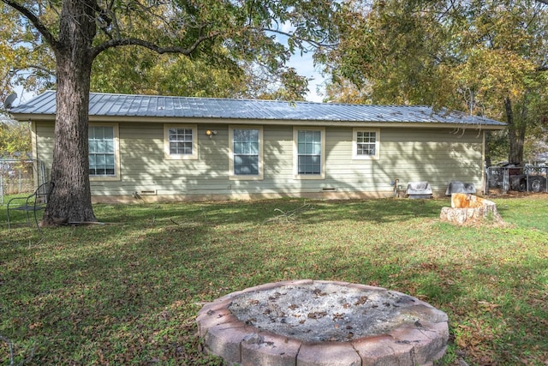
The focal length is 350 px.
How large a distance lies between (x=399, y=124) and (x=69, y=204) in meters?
9.81

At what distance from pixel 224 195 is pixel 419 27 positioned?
23.5 ft

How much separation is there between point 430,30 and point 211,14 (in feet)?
19.8

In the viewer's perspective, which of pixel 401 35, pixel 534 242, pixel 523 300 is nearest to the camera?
pixel 523 300

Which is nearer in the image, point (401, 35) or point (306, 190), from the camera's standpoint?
point (401, 35)

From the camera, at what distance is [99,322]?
8.87 ft

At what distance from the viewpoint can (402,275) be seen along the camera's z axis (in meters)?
3.68

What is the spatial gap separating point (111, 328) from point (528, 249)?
16.7ft

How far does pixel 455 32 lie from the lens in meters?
8.82

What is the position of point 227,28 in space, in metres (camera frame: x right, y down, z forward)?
(-0.77, -2.55, 5.77)

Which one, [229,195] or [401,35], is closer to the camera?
[401,35]

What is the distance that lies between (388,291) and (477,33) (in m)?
8.53

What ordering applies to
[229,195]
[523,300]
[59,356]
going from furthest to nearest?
[229,195], [523,300], [59,356]

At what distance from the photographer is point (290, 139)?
449 inches

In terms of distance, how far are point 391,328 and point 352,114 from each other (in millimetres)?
10765

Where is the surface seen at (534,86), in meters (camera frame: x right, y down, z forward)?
(8.42, -3.12, 11.27)

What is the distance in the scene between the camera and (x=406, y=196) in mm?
12211

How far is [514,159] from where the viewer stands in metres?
18.2

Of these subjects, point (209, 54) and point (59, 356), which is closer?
point (59, 356)

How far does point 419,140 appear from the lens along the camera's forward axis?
12375 millimetres

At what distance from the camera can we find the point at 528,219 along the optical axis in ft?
23.1

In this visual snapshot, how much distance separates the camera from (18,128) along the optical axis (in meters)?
28.1

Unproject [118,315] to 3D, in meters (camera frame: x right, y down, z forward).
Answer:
(-1.25, 1.07, 2.81)
